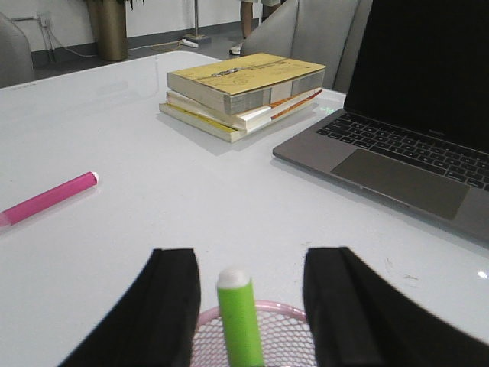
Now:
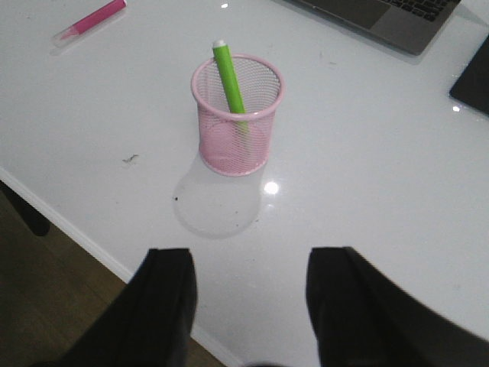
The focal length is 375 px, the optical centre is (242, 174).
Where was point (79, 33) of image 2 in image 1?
[12, 223]
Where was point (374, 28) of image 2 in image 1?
[458, 220]
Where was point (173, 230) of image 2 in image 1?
out of view
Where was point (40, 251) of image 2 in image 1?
out of view
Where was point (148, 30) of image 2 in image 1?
[120, 219]
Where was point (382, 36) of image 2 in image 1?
[477, 232]
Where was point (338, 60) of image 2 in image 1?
[419, 271]
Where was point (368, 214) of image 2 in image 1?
out of view
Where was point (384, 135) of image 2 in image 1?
out of view
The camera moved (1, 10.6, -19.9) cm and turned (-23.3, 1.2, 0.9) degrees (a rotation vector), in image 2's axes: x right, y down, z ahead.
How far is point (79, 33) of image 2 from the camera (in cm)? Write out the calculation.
Match in image 1: (12, 223)
Lens distortion: small
Corrected for the turn = (12, 223) rotated by (23.3, -1.2, -0.9) degrees = (-6, 71)
Disparity in x = -6 - 79 = -85 px
Pixels from centre = -6 - 242 = -248 px
Depth = (focal length * move right - pixels from centre * move ahead) / disparity = (375 * 1 - (-248) * (-19.9)) / (-85) = (375 - 4935.2) / (-85) = -4560.2 / (-85) = 53.6 cm
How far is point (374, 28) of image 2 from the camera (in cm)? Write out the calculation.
Match in image 1: (458, 220)
Lens distortion: small
Corrected for the turn = (458, 220) rotated by (23.3, -1.2, -0.9) degrees = (455, 61)
Disparity in x = 455 - 374 = 81 px
Pixels from centre = 455 - 242 = 213 px
Depth = (focal length * move right - pixels from centre * move ahead) / disparity = (375 * 1 - 213 * (-19.9)) / 81 = (375 - (-4238.7)) / 81 = 4613.7 / 81 = 57.0 cm
